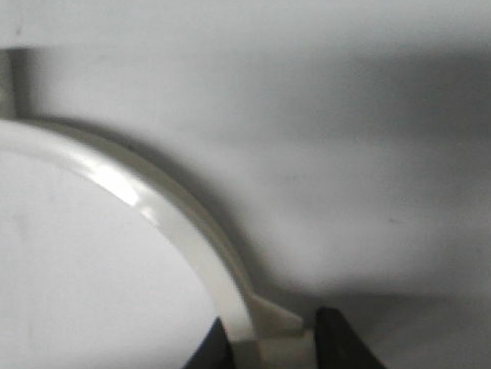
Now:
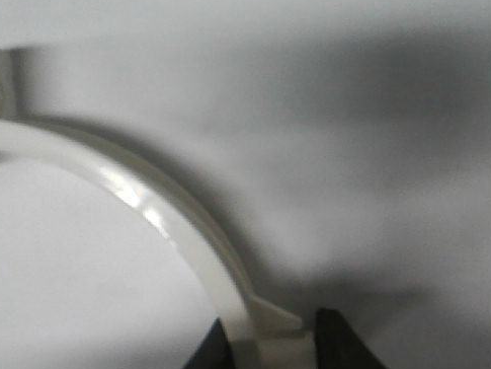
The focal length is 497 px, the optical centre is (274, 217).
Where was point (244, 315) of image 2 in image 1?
moved
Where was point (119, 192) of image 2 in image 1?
moved
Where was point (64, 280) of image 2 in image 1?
out of view
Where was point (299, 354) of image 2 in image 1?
moved
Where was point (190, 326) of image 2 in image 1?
out of view
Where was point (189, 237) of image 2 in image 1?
moved
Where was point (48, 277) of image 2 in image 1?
out of view
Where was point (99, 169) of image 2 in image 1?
moved
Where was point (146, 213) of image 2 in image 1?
moved
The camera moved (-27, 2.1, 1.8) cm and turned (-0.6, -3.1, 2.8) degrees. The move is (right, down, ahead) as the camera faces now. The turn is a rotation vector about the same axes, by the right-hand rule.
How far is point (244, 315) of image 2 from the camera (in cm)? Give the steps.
In image 1: it moved, so can't triangulate
Depth by eye ~ 10.3 cm
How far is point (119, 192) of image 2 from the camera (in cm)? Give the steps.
In image 1: it moved, so can't triangulate
Depth by eye ~ 10.3 cm
